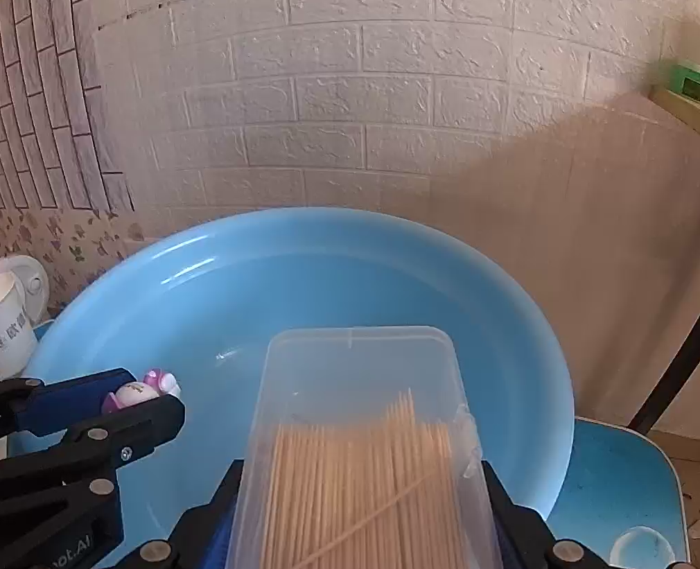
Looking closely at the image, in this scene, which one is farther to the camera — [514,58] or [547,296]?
[547,296]

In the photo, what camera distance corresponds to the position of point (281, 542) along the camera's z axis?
0.08 metres

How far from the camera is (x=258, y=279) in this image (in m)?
0.28

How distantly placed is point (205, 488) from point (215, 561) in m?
0.16

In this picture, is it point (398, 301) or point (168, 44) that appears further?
point (168, 44)

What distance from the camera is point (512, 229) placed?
1.986 ft

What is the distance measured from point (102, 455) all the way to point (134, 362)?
0.14 meters

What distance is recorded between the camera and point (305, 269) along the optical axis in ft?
0.91

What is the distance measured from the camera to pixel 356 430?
115 millimetres

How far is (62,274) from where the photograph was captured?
1040 mm

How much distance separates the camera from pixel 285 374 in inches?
5.36

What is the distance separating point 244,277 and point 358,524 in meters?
0.21

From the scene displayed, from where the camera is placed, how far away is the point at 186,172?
72.1 cm

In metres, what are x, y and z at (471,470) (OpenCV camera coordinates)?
(0.031, 0.047, 0.097)

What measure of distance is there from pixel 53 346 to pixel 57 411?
0.07 metres

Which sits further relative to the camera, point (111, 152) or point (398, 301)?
point (111, 152)

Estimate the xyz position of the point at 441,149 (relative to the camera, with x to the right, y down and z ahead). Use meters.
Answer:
(0.126, -0.195, 0.574)
